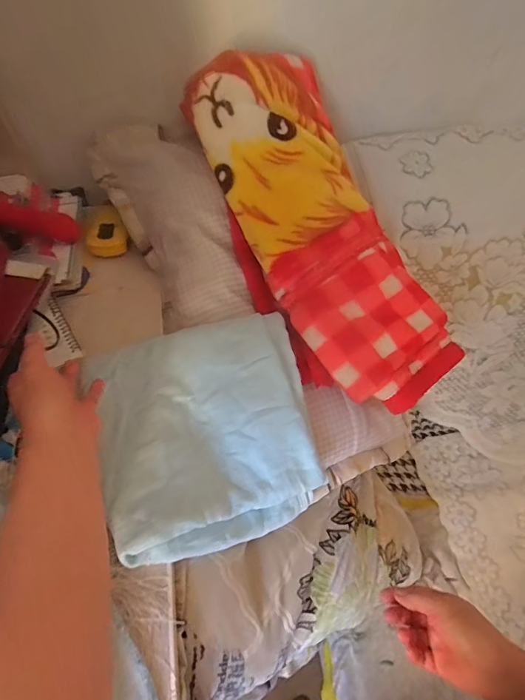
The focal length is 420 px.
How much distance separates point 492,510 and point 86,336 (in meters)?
0.902

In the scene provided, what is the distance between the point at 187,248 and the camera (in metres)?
0.678

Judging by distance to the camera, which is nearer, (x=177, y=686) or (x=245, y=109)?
(x=177, y=686)

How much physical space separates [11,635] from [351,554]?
0.512 m

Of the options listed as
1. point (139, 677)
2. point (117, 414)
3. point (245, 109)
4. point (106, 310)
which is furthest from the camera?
point (106, 310)

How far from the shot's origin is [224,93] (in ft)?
2.020

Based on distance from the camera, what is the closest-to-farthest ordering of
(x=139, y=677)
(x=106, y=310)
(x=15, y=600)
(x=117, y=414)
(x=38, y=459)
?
(x=15, y=600)
(x=38, y=459)
(x=139, y=677)
(x=117, y=414)
(x=106, y=310)

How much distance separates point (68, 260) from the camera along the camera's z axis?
72.6 centimetres

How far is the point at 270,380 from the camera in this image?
1.904 ft

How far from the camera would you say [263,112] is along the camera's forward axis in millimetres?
617

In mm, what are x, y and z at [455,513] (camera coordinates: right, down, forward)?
(410, 347, 893)

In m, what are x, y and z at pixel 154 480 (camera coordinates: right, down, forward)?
(-0.126, 0.151, 0.488)

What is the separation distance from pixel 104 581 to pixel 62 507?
59mm

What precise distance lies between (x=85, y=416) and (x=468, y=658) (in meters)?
0.431

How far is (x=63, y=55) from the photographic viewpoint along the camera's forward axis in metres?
0.721

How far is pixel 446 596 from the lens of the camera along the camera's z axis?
1.457ft

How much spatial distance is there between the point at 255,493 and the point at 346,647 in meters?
0.464

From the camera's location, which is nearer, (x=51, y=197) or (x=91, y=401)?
(x=91, y=401)

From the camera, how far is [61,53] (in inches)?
28.27

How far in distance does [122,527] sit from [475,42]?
1084 mm

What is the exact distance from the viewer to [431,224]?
0.778m

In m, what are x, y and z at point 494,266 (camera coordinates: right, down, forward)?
(0.460, -0.167, 0.836)

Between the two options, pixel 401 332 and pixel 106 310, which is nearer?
pixel 401 332
